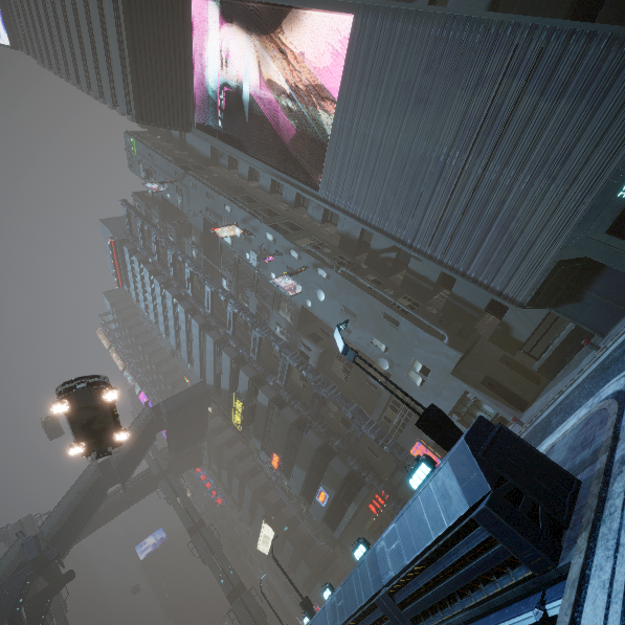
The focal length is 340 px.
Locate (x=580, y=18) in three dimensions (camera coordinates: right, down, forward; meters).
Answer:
(10.15, -11.17, 12.59)

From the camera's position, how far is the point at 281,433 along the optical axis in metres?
31.0

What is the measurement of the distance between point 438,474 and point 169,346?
1975 inches

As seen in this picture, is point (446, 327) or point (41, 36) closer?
point (446, 327)

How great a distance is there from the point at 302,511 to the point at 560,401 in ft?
107

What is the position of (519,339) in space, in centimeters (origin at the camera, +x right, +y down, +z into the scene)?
(1087, 141, 1776)

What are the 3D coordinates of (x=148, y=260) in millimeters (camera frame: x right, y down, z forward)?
(-21895, -7000, 44132)

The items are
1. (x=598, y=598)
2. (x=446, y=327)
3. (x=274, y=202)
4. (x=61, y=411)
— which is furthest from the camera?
(x=274, y=202)

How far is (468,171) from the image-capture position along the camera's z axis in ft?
45.6

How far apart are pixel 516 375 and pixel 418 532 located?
16.4 metres

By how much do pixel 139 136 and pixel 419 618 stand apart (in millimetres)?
48269

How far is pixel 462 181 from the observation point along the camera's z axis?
14212 millimetres

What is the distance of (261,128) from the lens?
34904 mm

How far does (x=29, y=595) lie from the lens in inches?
1148

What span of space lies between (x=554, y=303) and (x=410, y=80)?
443 inches

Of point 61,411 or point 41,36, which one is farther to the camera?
point 41,36

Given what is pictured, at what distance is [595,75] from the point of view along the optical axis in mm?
10467

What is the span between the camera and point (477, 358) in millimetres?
21255

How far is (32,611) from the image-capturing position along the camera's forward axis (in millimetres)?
27898

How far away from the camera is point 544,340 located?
57.1ft

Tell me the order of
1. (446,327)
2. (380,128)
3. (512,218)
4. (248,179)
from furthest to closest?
(248,179) > (446,327) > (380,128) > (512,218)

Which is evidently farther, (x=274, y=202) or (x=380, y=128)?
(x=274, y=202)

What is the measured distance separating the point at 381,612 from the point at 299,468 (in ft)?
71.6
